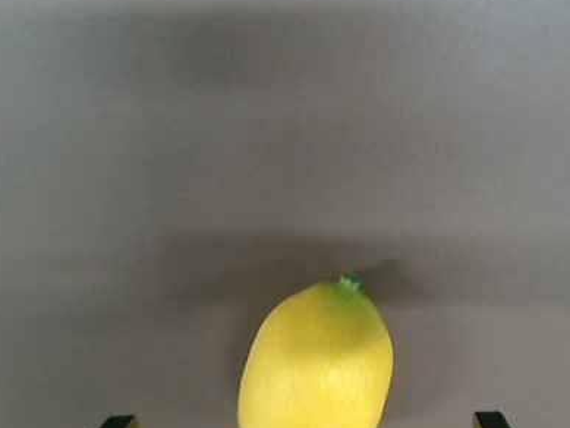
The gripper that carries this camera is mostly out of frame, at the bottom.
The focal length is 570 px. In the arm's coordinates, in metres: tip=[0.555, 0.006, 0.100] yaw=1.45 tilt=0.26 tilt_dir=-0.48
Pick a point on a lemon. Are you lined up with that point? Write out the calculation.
Lemon: pixel (320, 359)
Spot straight below the gripper: (334, 290)
Gap right in the picture ≈ -0.004 m
Gap up in the picture ≈ -0.018 m
Picture right, in the arm's axes = (cos(yaw), sin(yaw)) = (cos(1.45), sin(1.45)) = (0.121, 0.993)
Picture up, in the arm's axes = (-sin(yaw), cos(yaw)) = (-0.993, 0.121)
Move = gap right × picture right + gap up × picture up = -0.004 × (0.121, 0.993) + (-0.018) × (-0.993, 0.121) = (0.017, -0.006) m
Target = tip + move = (0.555, 0.006) + (0.017, -0.006) = (0.572, 0.000) m
Length of the move = √(0.017² + (-0.006)²) = 0.018 m
Lined up (within 0.02 m)? 0.018 < 0.02, so yes
